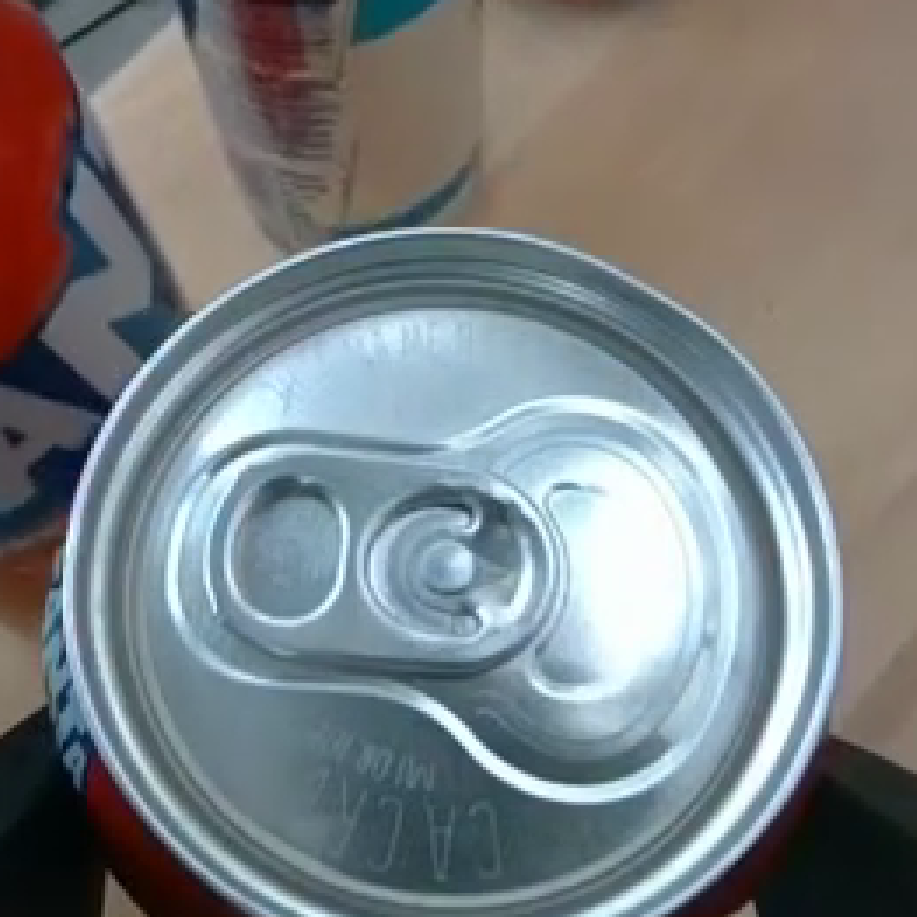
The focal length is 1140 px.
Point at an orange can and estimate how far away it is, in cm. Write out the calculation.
Pixel: (446, 621)
Endpoints: (68, 538), (825, 727)
Span in the image = √((825 - 68)² + (727 - 538)²) = 780 px
Actual span ≈ 5.7 cm
Distance from the camera = focal length · actual span / span in the image = 1140 · 5.7 / 780 = 8.3 cm
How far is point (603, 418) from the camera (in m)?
0.09
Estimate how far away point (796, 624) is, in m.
0.08
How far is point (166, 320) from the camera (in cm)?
15.8
